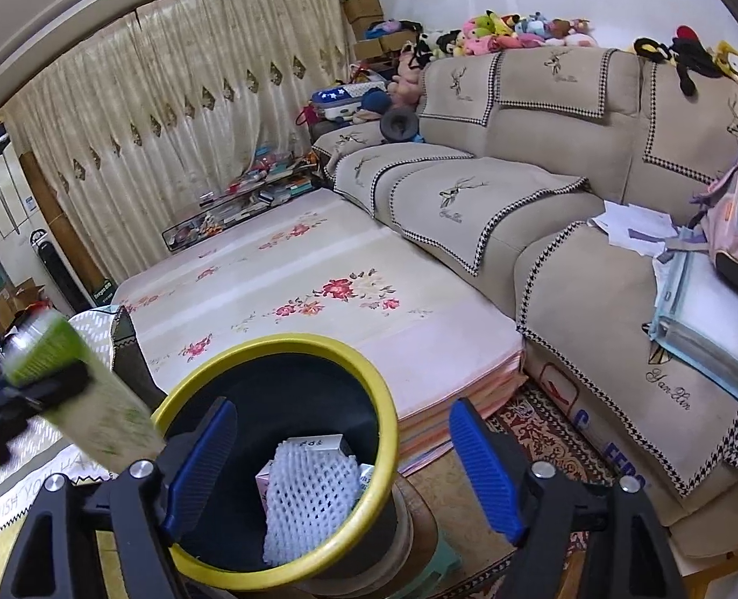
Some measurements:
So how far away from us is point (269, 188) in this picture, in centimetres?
~232.8 centimetres

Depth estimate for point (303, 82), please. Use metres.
~2.277 metres

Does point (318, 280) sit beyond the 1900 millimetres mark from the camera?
no

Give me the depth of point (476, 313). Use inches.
~37.7 inches

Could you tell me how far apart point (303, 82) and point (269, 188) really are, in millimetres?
~994 millimetres

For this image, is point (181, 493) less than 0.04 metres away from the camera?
no

